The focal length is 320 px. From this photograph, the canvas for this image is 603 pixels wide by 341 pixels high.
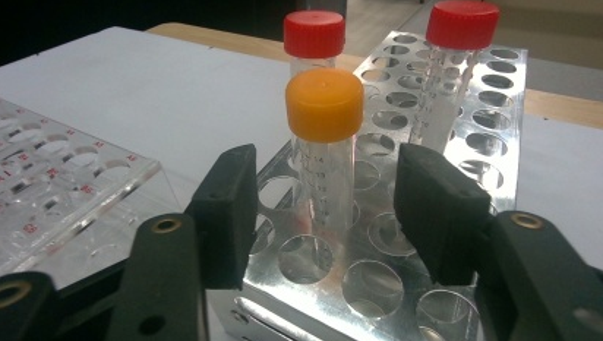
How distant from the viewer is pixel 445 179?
0.077m

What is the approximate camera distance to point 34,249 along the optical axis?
116mm

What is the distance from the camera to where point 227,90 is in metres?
0.350

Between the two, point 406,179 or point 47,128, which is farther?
point 47,128

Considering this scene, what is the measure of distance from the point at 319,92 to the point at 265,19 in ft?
4.690

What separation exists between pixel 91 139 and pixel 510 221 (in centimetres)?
18.6

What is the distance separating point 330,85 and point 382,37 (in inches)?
100.12

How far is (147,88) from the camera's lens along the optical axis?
35.5 centimetres

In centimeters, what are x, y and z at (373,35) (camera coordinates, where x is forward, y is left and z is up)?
(239.1, -54.6, 101.4)

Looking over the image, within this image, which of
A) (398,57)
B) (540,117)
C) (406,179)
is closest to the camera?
(406,179)

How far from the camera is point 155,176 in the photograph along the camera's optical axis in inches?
5.95

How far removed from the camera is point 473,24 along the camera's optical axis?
0.099m

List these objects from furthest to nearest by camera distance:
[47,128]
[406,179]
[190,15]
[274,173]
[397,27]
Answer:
[397,27] > [190,15] > [47,128] > [274,173] > [406,179]

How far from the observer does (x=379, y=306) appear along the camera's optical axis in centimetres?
9.5

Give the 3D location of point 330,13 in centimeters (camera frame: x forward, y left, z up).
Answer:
(11.1, -1.0, 5.5)

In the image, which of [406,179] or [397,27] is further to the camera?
[397,27]

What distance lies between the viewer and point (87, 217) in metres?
0.127

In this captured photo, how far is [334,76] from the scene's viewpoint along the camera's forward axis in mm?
85

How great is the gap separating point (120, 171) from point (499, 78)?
0.225 meters

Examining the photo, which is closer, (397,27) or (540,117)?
(540,117)

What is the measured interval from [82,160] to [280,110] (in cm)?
19.0

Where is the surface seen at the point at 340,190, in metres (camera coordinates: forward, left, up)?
(0.104, -0.013, -0.007)
